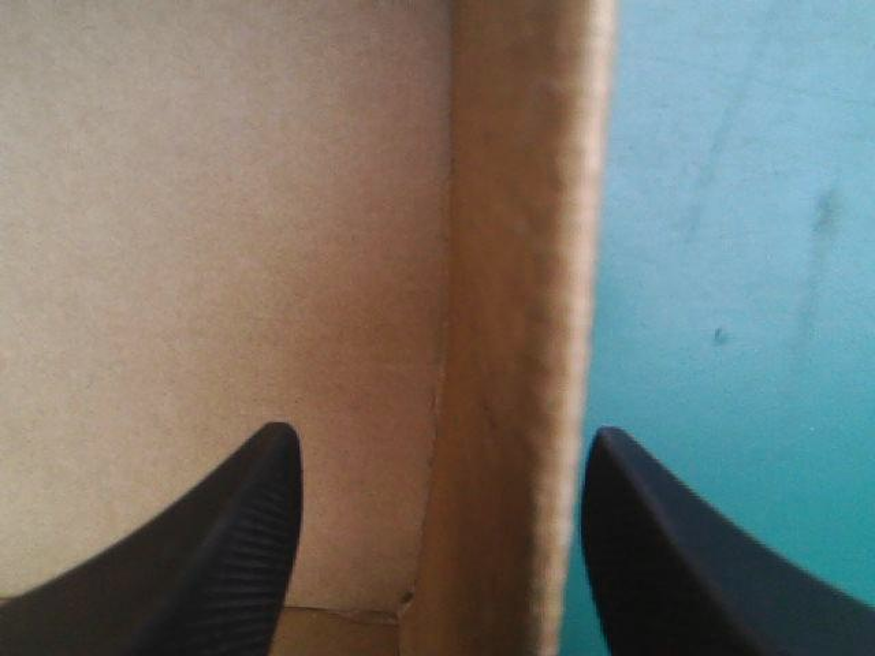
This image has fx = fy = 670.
Prompt: Is the box @ (311, 215) further left than the gripper is?
A. Yes B. No
Response: A.

Prompt: Tell me whether the jaws would still fall short of the box @ (311, 215) once pushed 4 in along their axis.
A. Yes B. No
Response: B.

Prompt: vertical distance from gripper axis to the box @ (311, 215) (end-effector frame)?
A. 1.4 in down B. 1.4 in up
Response: B.

